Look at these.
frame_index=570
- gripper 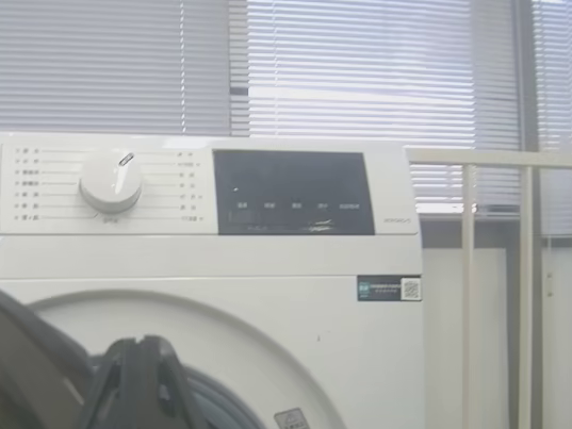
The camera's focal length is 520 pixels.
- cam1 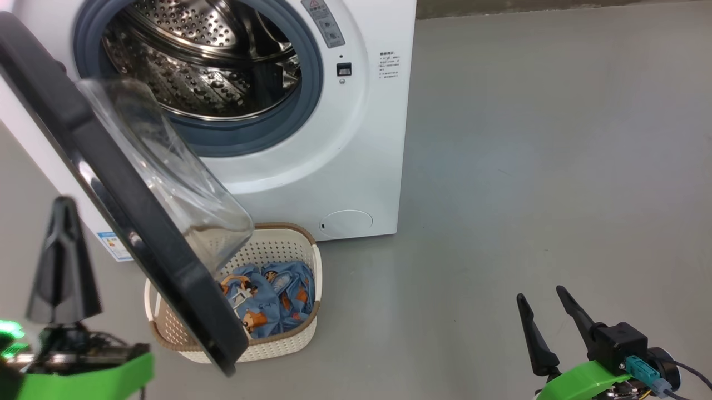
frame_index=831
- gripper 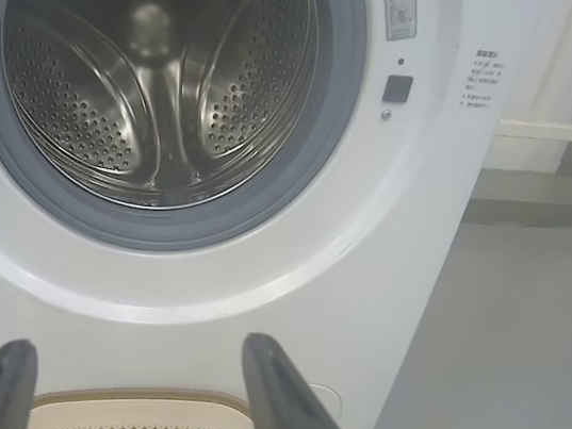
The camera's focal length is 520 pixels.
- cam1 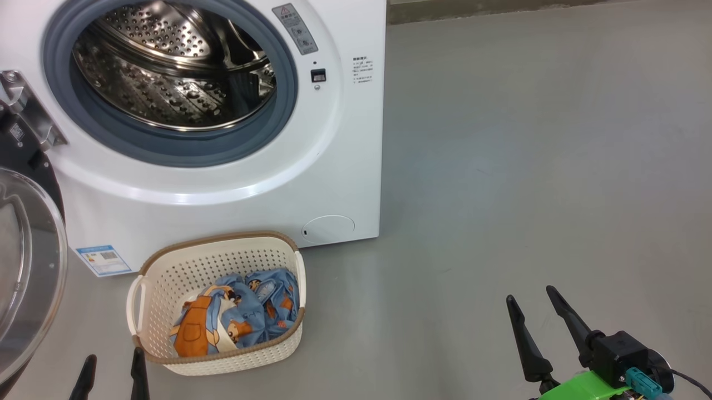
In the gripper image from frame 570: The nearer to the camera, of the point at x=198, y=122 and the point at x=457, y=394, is the point at x=198, y=122.
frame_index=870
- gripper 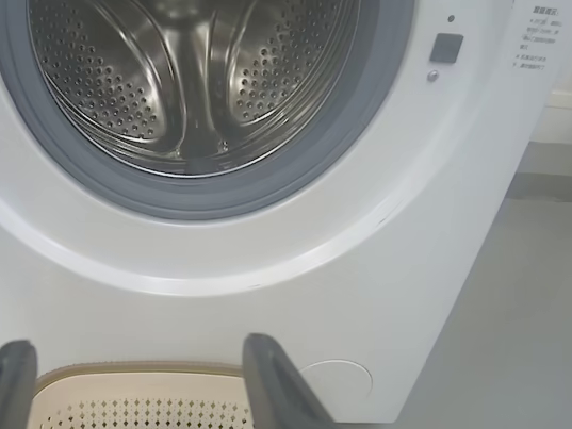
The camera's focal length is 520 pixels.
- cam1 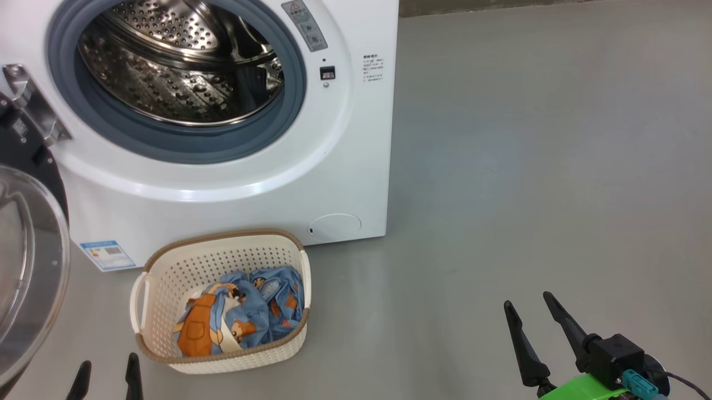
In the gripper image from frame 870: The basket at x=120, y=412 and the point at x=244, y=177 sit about 28.0 centimetres from each other.
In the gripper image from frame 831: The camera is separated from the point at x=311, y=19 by 45.1 centimetres.
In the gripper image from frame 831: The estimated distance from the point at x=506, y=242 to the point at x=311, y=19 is 109.5 centimetres.
